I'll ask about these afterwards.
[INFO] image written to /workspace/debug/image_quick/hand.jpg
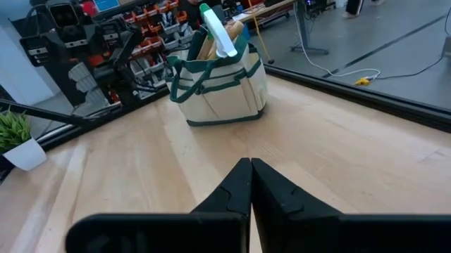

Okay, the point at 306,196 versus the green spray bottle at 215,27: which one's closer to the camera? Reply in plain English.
The point at 306,196 is closer.
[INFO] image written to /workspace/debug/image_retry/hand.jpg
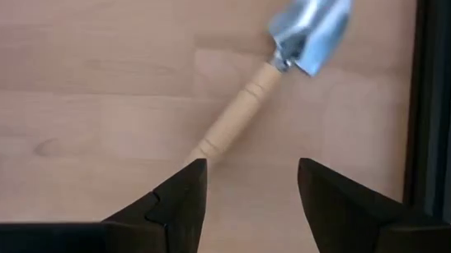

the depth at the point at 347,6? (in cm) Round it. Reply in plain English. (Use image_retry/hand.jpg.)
Roughly 19 centimetres.
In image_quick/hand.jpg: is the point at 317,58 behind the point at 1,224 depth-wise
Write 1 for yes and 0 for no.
1
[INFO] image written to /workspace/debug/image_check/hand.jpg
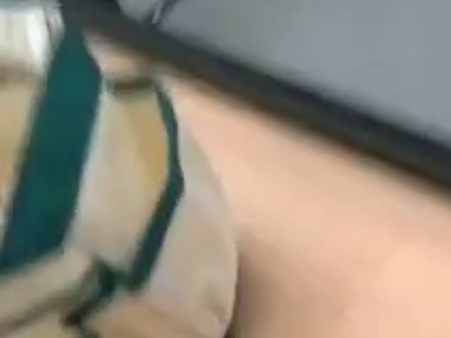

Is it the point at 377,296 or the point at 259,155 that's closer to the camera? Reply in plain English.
Closer: the point at 377,296
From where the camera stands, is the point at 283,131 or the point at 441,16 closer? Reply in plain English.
The point at 283,131 is in front.
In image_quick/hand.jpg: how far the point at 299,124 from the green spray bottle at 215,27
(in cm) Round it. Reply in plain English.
It's about 20 centimetres.
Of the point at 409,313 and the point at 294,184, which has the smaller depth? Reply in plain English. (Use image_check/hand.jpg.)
The closer one is the point at 409,313.
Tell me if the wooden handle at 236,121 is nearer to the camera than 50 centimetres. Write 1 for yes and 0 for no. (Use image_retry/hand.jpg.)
1
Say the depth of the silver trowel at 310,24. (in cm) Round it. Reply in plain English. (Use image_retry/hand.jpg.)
Approximately 18 centimetres.
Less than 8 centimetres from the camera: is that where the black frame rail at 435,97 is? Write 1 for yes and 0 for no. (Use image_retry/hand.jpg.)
0
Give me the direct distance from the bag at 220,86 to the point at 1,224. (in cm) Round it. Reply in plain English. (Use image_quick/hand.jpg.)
~47 centimetres
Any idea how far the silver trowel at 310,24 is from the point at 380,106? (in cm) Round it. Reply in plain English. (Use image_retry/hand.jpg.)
Somewhere around 8 centimetres.
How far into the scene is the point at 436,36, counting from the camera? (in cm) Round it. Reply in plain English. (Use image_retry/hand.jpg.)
Estimated at 18 centimetres.
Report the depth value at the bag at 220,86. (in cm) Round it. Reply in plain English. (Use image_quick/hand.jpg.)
Approximately 37 centimetres.
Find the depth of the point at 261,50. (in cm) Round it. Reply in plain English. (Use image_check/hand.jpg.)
183 centimetres.
